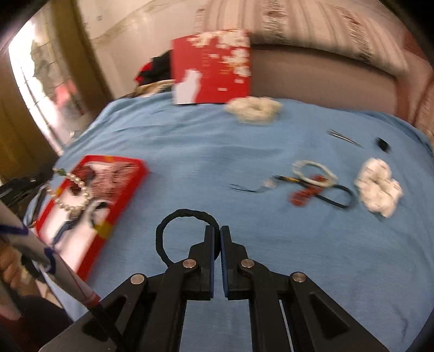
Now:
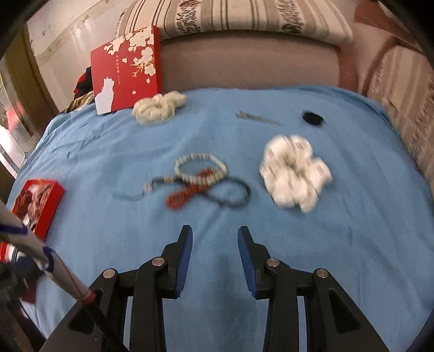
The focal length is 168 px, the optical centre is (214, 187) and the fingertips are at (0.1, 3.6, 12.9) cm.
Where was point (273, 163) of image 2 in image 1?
[367, 178]
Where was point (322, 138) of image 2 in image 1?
[390, 162]
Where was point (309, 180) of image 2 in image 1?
[390, 195]
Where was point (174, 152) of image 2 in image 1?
[285, 155]
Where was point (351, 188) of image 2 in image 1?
[409, 205]
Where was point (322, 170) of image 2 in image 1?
[397, 189]
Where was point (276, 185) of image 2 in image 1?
[369, 195]
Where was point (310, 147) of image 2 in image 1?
[389, 169]
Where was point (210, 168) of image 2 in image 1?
[323, 175]
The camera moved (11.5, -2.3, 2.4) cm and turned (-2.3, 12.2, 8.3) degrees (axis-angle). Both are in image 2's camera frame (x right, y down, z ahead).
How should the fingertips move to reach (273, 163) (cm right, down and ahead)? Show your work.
Match in image 1: (367, 178)
Lens distortion: too large to triangulate
Depth: about 18.7 cm
Right of the camera: about 6.9 cm
Down from the camera: about -2.8 cm
Offset = (right, down, depth) - fingertips = (6.9, -2.8, 18.7) - (0.1, 3.6, 12.9) = (6.8, -6.4, 5.8) cm
Is that point where the fingertips would close? no
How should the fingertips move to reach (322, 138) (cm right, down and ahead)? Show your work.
Match in image 1: (390, 162)
Lens distortion: too large to triangulate
Depth: about 23.3 cm
Right of the camera: about 18.4 cm
Down from the camera: about -8.3 cm
Offset = (right, down, depth) - fingertips = (18.4, -8.3, 23.3) - (0.1, 3.6, 12.9) = (18.3, -11.9, 10.4) cm
Is that point where the fingertips would close? no
